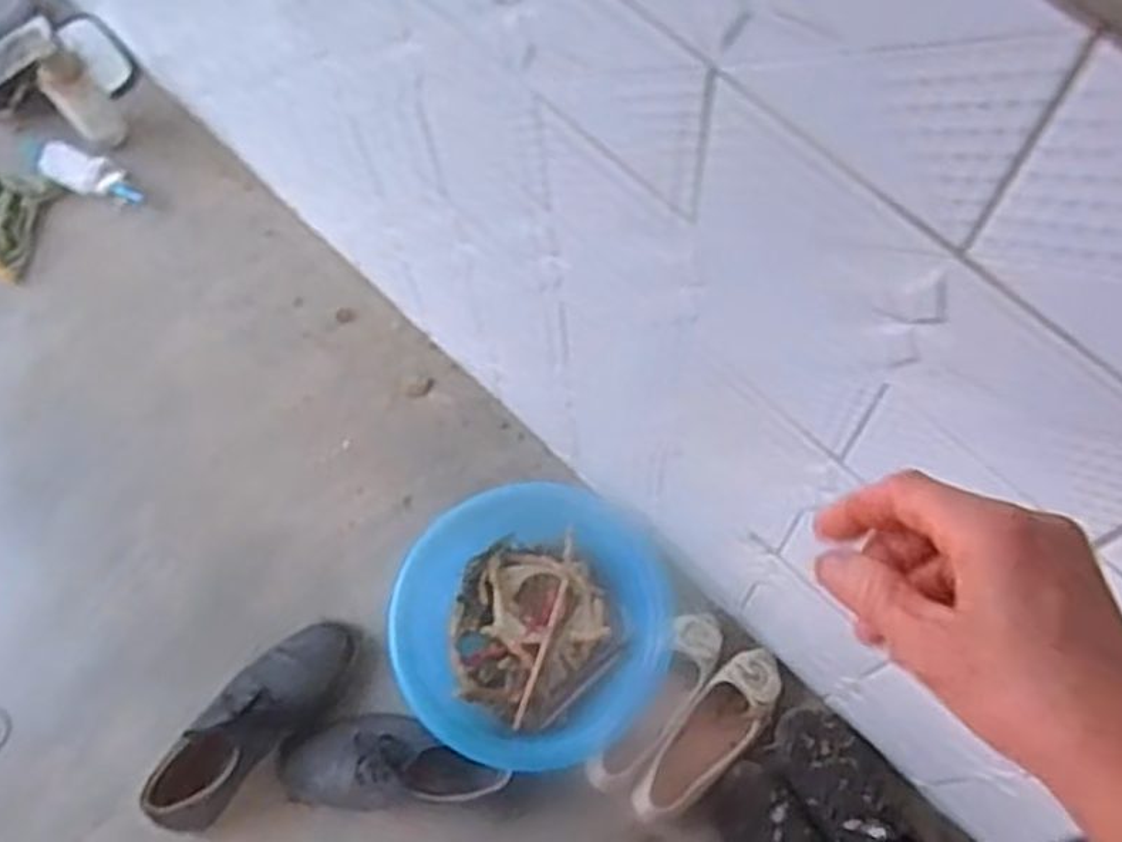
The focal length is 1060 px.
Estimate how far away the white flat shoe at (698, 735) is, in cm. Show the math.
Opposite edges: (770, 652), (646, 822)
Real size across the line of sight ~ 22.5 cm
Apparent size = sqrt((770 - 646)**2 + (822 - 652)**2) = 210 px
Depth = focal length * real size / apparent size = 1060 * 22.5 / 210 = 113.6 cm
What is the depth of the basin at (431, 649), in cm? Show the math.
Opposite edges: (530, 482), (530, 773)
Real size across the line of sight ~ 32.9 cm
Apparent size = 773 - 482 = 291 px
Depth = focal length * real size / apparent size = 1060 * 32.9 / 291 = 119.8 cm
